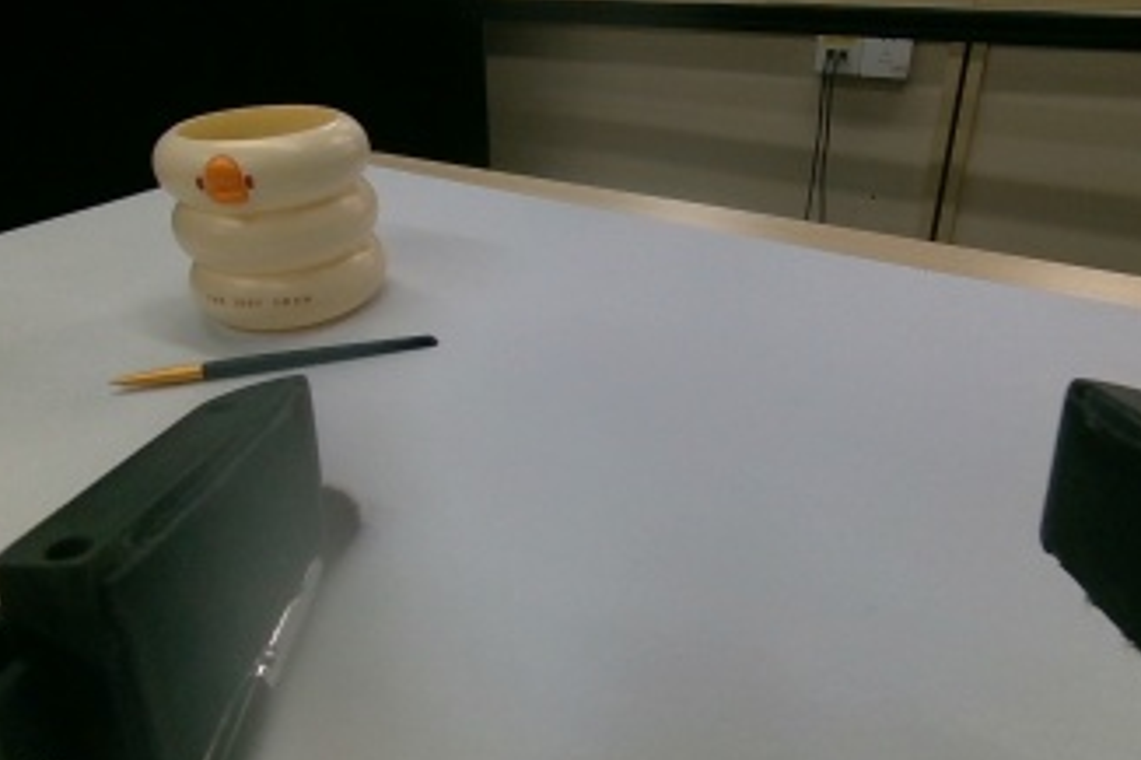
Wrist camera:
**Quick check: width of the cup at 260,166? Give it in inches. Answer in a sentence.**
The span of the cup at 260,166 from edge to edge is 3.8 in.

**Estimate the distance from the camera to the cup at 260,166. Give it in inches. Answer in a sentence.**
The depth of the cup at 260,166 is 13.8 in.

